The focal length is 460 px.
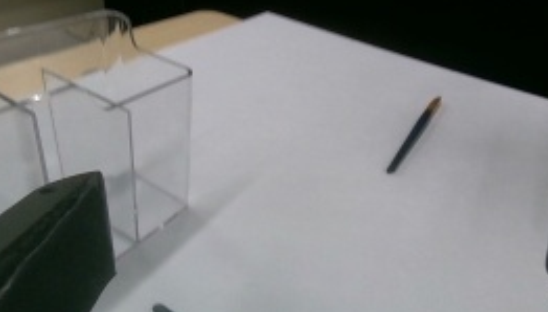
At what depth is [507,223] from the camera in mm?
290

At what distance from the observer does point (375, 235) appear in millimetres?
266

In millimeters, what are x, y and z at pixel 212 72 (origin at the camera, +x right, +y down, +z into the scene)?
(-58, -79, 431)

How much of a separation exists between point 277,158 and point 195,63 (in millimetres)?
169

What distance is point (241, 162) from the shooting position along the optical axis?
31.3 cm

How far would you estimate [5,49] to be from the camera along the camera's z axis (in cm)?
19.7

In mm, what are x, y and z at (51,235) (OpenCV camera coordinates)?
(-33, 12, 69)

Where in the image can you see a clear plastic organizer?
[53,126]

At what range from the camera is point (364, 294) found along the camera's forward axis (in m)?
0.229

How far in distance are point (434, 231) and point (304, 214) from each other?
0.263 ft

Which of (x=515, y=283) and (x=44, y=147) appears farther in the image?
(x=515, y=283)

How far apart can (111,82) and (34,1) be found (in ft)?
4.650

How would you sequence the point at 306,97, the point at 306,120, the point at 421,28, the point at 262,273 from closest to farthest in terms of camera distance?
the point at 262,273 → the point at 306,120 → the point at 306,97 → the point at 421,28

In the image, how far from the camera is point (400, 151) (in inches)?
13.42

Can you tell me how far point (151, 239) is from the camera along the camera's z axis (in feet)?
0.801

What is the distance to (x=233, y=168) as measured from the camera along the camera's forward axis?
0.307 meters

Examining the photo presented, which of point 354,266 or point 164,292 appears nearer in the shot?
point 164,292

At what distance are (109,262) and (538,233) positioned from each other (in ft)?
0.929
